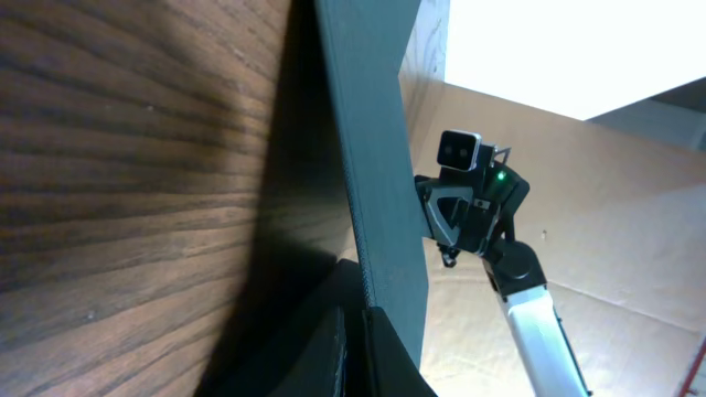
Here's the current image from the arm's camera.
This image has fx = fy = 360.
distance from camera to pixel x=74, y=281: 0.069m
farther from viewpoint pixel x=335, y=223 vs pixel x=519, y=182: pixel x=519, y=182
sensor-to-pixel x=532, y=256 distance: 0.432m
